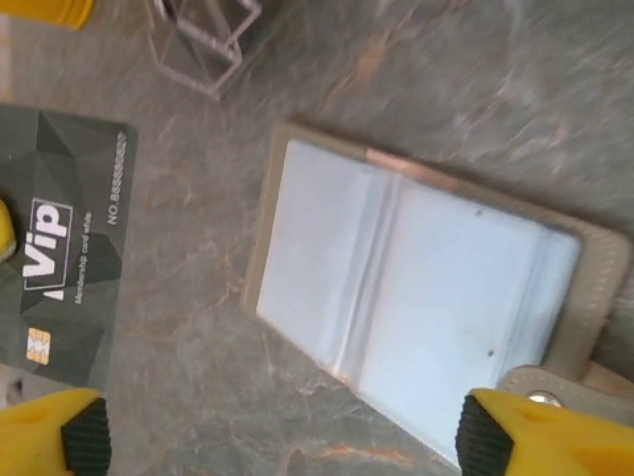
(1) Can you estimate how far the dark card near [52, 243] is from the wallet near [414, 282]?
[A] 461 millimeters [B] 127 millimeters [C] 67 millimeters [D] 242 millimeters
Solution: [B] 127 millimeters
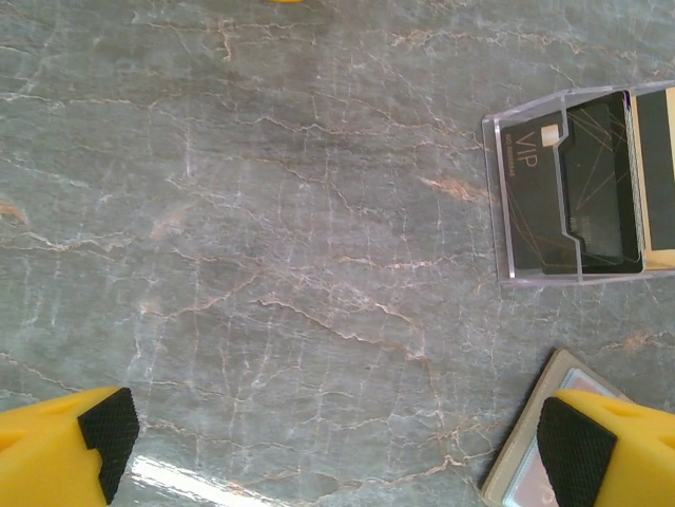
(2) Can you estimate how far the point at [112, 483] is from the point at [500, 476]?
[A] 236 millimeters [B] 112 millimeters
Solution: [A] 236 millimeters
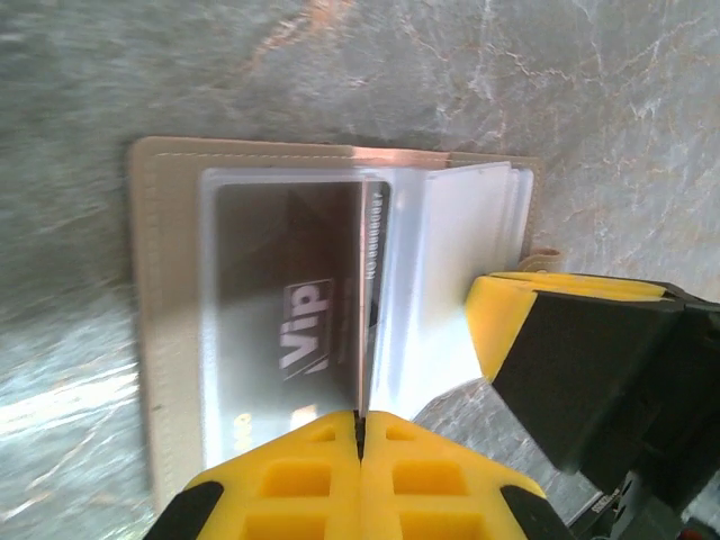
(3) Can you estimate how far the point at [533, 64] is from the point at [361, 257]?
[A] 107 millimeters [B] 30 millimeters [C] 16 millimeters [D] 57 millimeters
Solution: [A] 107 millimeters
